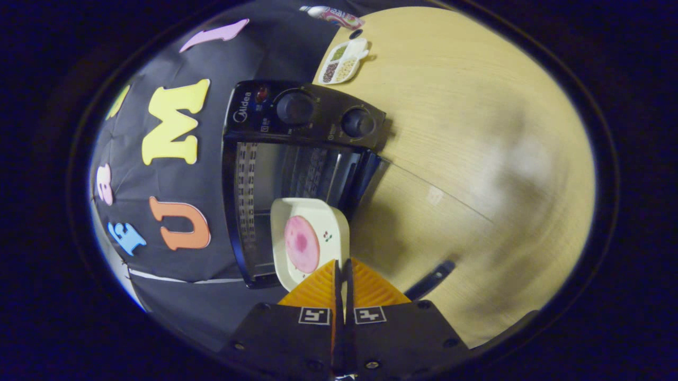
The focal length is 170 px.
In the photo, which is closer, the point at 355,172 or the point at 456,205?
the point at 456,205

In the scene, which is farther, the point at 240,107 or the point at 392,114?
the point at 392,114

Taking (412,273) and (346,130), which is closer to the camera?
(346,130)

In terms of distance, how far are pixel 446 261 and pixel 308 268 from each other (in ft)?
0.586

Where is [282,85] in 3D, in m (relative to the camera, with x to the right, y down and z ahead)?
(-0.049, -0.106, 0.109)

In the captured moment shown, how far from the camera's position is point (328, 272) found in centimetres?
12.0

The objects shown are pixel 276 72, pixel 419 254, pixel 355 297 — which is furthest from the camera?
pixel 276 72

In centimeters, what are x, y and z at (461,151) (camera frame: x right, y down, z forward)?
(13.0, -5.3, 14.3)

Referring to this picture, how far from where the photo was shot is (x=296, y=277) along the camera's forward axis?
23.5 cm

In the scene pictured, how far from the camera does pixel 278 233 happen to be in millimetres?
247

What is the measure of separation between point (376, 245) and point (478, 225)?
0.166m

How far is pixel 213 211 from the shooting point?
560 millimetres

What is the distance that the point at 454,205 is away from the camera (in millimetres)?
156

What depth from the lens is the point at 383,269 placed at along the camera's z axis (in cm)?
25.4

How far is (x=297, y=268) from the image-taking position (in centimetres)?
22.7

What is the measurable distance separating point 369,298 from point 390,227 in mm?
164

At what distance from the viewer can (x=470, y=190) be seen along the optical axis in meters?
0.139

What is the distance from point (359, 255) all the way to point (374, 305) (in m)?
0.227

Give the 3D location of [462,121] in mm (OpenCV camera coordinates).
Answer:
(135, -92, 132)

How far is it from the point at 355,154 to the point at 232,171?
0.488ft

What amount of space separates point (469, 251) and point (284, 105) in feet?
0.812

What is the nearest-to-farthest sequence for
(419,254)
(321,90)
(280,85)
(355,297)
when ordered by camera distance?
(355,297) → (280,85) → (321,90) → (419,254)

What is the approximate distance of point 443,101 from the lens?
0.471 ft
